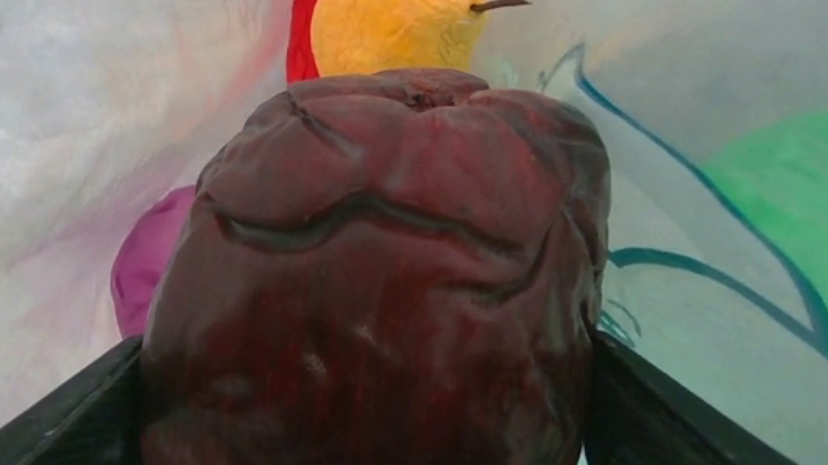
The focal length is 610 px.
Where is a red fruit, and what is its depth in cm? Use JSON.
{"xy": [368, 342], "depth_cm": 7.4}
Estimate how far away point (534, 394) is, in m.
0.076
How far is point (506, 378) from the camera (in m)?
0.075
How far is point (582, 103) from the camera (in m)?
0.255
